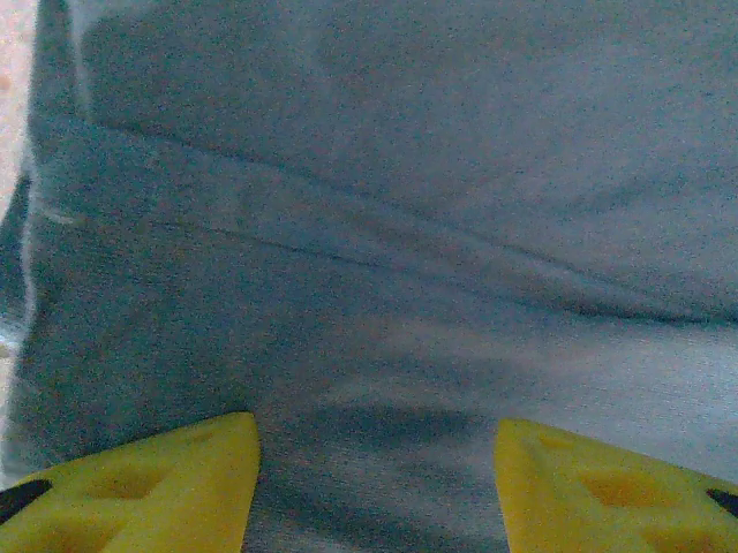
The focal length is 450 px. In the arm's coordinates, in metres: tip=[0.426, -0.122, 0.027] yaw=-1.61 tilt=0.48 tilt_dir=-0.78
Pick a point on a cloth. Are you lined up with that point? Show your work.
Cloth: at (381, 227)
Going straight down, the gripper lands at: (362, 422)
Offset right in the picture ≈ 0.005 m
Offset up in the picture ≈ 0.044 m
Picture right, in the arm's axes = (cos(yaw), sin(yaw)) = (cos(-1.61), sin(-1.61)) = (-0.039, -0.999)
Picture up, in the arm's axes = (-sin(yaw), cos(yaw)) = (0.999, -0.039)
Move = offset right · picture right + offset up · picture up = 0.005 · (-0.039, -0.999) + 0.044 · (0.999, -0.039) = (0.044, -0.007) m
New position = tip + move = (0.426, -0.122) + (0.044, -0.007) = (0.470, -0.129) m
Length of the move = √(0.044² + (-0.007)²) = 0.045 m
Lined up (within 0.02 m)? 0.045 ≥ 0.02, so no
